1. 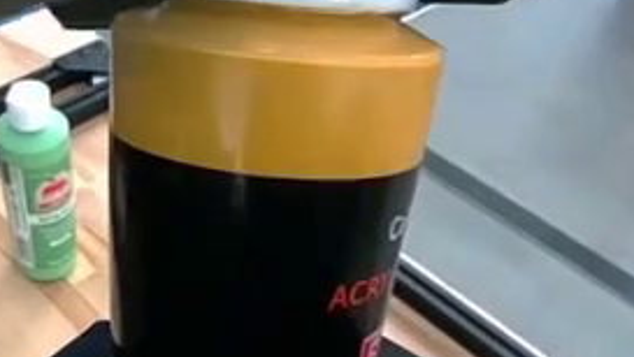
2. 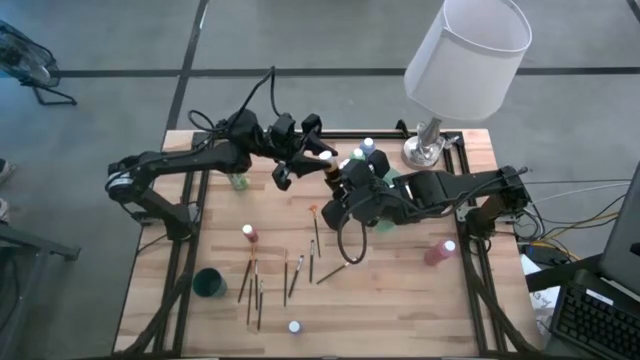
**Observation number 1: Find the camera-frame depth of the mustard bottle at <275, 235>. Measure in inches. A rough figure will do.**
approx. 3 in

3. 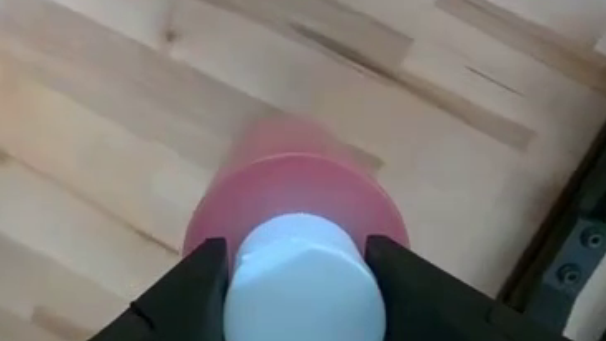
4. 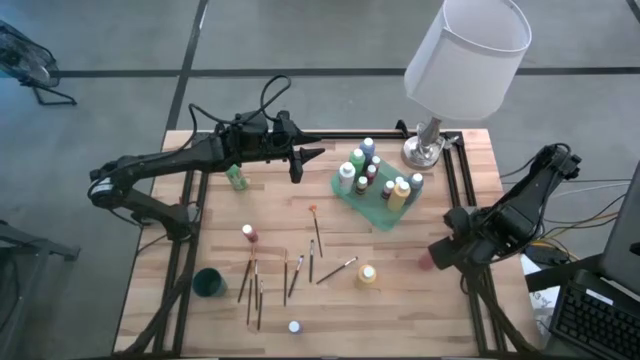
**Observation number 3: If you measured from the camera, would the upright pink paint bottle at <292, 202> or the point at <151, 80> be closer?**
the upright pink paint bottle at <292, 202>

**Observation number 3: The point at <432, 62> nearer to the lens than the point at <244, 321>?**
no

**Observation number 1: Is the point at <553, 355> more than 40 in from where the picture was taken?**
yes

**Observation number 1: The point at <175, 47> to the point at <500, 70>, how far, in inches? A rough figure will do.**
approx. 98 in

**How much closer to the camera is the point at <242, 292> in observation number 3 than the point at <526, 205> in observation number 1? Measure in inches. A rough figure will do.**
77 in

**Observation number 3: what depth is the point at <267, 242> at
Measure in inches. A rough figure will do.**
approx. 4 in

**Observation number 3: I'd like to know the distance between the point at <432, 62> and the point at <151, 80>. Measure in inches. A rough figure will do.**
approx. 6 in

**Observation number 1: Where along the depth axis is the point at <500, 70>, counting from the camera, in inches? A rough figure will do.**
approx. 98 in

